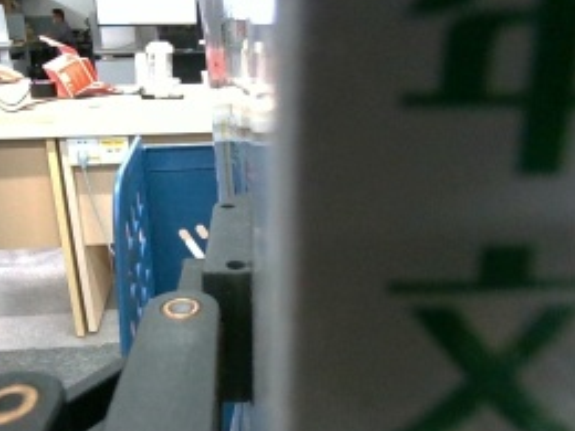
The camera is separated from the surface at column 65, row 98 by 151.0 cm.
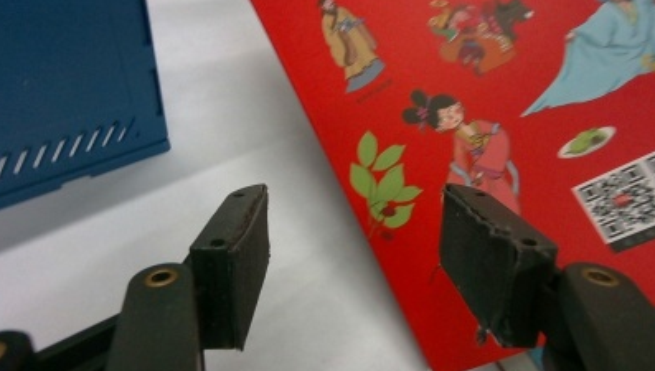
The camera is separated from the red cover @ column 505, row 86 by 14.9 cm.
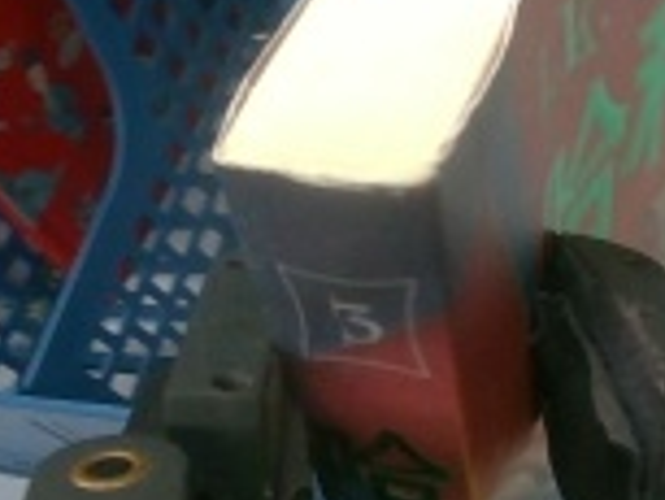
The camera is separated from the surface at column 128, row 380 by 34.7 cm.
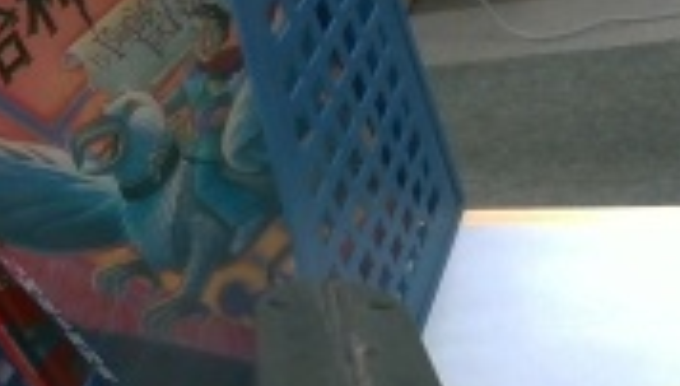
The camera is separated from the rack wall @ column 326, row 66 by 31.4 cm.
